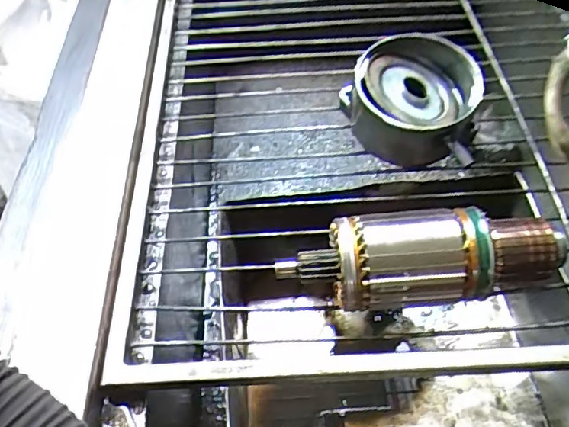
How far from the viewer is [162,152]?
44.0 cm

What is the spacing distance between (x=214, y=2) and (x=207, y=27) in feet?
0.105

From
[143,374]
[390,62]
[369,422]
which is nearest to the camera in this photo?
[143,374]

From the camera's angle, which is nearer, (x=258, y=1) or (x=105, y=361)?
(x=105, y=361)

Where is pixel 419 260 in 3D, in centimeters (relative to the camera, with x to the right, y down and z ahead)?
(7.6, 2.7, 29.6)

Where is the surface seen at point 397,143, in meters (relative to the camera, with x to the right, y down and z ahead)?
(0.081, -0.050, 0.375)

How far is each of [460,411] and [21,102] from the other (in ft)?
2.372

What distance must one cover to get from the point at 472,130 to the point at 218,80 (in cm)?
22.4

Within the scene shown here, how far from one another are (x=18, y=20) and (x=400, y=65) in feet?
2.305

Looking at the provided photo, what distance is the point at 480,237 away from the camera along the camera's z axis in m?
0.308

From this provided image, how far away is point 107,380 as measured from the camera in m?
0.304

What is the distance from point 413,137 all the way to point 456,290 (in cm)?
11.3

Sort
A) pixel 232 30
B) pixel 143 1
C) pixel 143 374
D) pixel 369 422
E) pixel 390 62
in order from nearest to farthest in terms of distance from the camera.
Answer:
pixel 143 374
pixel 390 62
pixel 369 422
pixel 232 30
pixel 143 1

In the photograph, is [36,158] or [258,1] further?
[258,1]

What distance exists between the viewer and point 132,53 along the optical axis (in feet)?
2.339

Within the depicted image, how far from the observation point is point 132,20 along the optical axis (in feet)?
2.119

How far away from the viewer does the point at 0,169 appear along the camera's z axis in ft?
3.260

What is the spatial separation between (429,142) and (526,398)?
26.2 cm

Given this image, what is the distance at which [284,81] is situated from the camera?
1.558ft

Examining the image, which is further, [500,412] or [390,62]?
[500,412]

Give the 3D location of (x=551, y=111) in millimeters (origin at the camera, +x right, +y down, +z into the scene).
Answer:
(164, -63, 326)

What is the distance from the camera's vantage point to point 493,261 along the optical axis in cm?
30.3

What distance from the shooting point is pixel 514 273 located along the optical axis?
315mm
